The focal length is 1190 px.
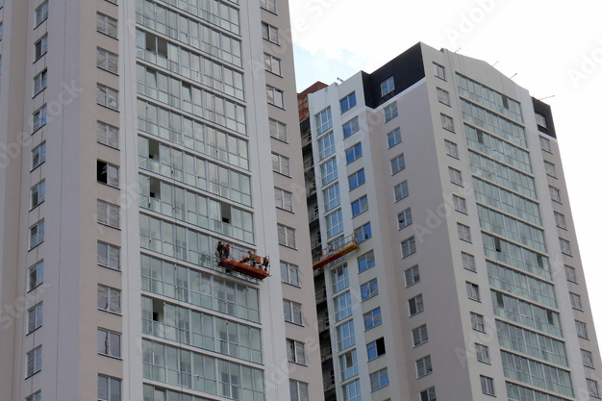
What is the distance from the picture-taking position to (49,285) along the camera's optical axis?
69248 millimetres

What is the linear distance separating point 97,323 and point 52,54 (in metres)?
19.8

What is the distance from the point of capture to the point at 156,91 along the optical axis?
257ft

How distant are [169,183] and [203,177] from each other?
122 inches

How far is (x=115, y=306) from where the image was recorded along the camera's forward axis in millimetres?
68613

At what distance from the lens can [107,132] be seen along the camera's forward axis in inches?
2906

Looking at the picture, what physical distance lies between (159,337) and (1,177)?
49.9 ft

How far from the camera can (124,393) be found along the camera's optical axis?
66195mm

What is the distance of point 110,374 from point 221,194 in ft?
55.1

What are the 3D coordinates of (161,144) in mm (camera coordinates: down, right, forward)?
(-3611, -9061, 76565)

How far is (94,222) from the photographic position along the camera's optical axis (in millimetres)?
69806

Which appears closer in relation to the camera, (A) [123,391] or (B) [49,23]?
(A) [123,391]

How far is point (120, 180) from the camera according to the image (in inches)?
2869

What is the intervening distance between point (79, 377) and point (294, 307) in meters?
18.5

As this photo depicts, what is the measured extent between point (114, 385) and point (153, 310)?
613cm

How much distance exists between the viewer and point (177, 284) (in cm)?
7270

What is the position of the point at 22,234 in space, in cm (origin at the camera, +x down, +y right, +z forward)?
(210, -1728, 7306)

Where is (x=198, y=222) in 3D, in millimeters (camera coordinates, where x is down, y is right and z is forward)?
(1420, -6560, 75932)

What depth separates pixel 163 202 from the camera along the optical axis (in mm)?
74662
